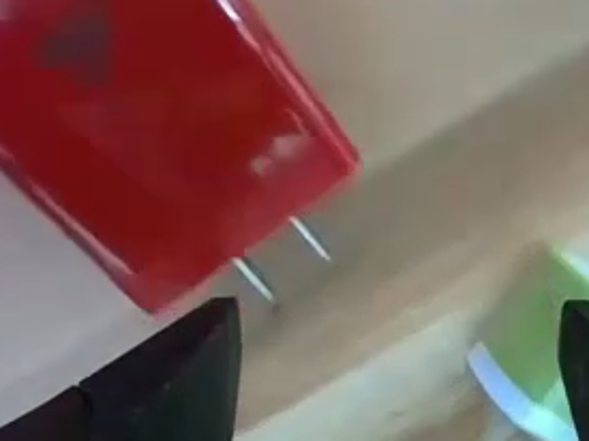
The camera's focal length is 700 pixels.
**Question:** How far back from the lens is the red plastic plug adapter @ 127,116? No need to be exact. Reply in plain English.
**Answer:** I'd estimate 10 cm.

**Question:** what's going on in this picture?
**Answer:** a shiny red object with two thin metal prongs sits on a pale brown surface, with a blurry green and white item to the right and dark gripper fingers at the bottom edge.

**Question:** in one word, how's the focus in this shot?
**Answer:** blurry

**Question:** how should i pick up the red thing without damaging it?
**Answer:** grip the body, not the prongs

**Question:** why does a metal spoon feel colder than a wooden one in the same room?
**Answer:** metal conducts heat away from your hand faster than wood does.

